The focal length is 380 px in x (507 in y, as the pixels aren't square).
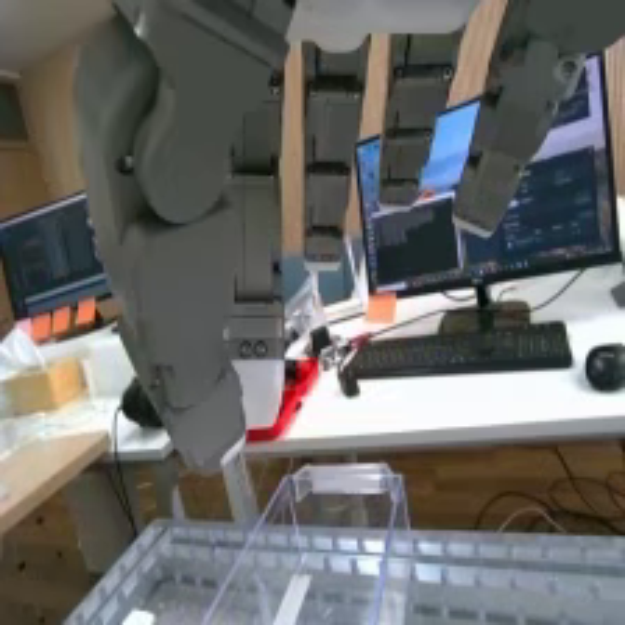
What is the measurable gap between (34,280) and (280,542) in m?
1.616

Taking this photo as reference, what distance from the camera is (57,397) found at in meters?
1.237

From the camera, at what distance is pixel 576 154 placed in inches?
30.76

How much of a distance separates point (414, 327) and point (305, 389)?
34.6cm

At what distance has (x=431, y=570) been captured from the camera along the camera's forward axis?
29.9 cm

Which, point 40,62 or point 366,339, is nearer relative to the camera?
point 366,339

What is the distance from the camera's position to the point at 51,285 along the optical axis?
1.491 metres

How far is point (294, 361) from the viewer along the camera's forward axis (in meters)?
0.929

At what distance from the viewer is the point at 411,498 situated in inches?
67.37

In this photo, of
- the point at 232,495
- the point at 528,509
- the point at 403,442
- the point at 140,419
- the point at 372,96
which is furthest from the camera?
the point at 372,96

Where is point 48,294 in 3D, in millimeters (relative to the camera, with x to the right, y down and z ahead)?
(-1056, -50, 1496)

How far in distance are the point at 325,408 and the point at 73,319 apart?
46.39 inches

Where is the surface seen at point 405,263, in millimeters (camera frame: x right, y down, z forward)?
(227, -91, 973)

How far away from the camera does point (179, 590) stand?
358 millimetres

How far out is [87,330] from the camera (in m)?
1.441

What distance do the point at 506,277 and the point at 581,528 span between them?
0.943m

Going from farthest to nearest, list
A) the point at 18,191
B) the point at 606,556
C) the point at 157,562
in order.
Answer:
the point at 18,191 > the point at 157,562 > the point at 606,556

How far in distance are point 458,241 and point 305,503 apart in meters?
0.717

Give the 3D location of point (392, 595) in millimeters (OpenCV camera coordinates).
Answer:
(47, 134, 238)

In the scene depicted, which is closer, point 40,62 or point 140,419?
point 140,419

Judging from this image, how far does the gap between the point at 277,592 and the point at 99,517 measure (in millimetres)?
1563

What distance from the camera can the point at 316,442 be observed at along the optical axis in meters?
0.674

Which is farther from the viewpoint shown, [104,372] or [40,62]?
[40,62]
